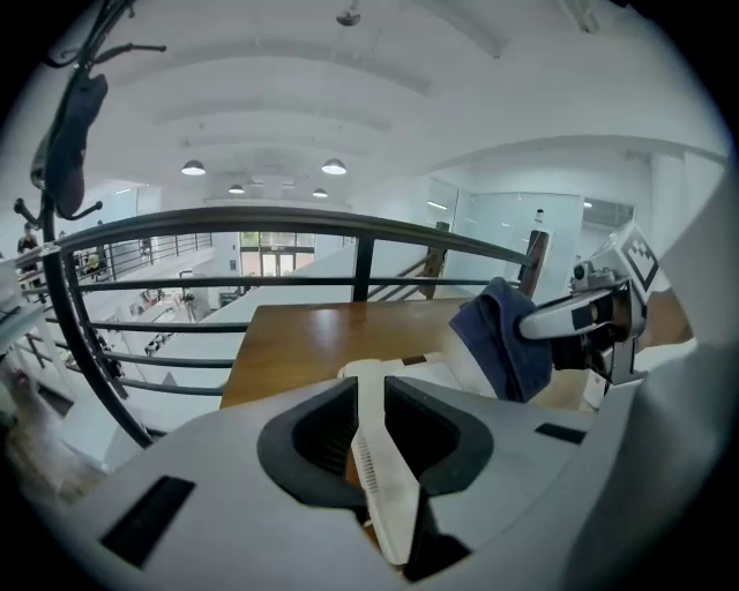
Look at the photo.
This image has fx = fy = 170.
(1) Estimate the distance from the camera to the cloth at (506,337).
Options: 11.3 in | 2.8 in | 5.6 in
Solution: 5.6 in
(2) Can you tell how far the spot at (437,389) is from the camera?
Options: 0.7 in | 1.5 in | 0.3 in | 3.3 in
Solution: 3.3 in
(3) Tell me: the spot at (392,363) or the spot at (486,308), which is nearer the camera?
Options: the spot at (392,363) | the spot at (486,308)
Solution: the spot at (486,308)
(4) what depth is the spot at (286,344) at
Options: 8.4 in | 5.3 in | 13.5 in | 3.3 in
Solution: 13.5 in
